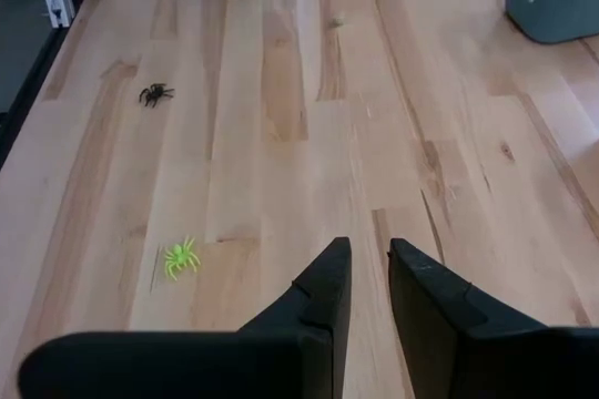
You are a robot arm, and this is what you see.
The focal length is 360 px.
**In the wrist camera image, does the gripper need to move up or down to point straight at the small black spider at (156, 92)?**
up

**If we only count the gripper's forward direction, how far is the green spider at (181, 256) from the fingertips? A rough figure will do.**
roughly 14 cm

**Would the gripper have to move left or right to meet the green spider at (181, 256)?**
left

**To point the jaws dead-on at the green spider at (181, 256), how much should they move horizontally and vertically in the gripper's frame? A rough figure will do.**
13 cm left, then 8 cm down

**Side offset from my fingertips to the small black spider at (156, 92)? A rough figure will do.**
20 cm left

